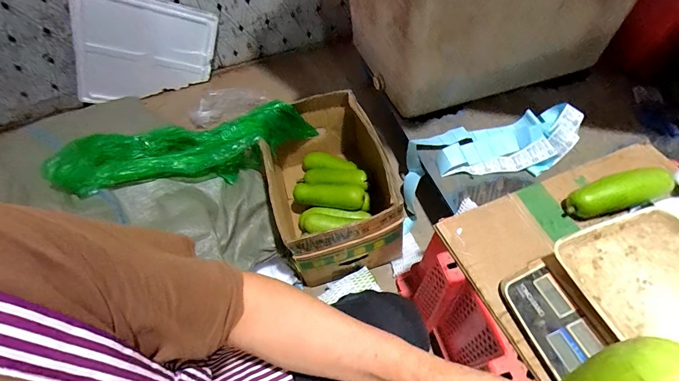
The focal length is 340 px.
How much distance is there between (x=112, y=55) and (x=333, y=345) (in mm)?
1332

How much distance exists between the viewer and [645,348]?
211 mm

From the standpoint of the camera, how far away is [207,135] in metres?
0.87

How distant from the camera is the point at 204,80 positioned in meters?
1.35

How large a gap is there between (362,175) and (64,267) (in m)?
0.75

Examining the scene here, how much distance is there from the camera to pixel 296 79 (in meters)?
1.47

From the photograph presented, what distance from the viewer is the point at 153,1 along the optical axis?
3.699 feet

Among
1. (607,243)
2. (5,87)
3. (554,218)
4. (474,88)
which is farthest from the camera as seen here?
(5,87)

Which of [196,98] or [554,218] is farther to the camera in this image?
[196,98]

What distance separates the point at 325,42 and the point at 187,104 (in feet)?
2.03

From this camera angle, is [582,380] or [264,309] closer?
[582,380]

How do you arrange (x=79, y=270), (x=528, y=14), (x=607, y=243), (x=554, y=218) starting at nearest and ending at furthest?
(x=79, y=270)
(x=607, y=243)
(x=554, y=218)
(x=528, y=14)

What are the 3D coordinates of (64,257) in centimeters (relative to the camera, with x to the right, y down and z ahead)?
(-17.7, 4.3, 21.6)

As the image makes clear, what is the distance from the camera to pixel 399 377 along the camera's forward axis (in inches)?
13.17

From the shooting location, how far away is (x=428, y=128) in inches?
38.30

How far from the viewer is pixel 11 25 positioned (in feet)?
3.67

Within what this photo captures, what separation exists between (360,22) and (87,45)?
38.17 inches

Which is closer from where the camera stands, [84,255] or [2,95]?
[84,255]

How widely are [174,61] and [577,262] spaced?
1384mm

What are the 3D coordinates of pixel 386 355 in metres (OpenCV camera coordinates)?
(0.049, 0.172, 0.349)

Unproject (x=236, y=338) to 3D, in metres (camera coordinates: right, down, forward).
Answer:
(-0.118, 0.170, 0.385)

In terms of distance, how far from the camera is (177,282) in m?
0.32

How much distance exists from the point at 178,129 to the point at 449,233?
70.1cm
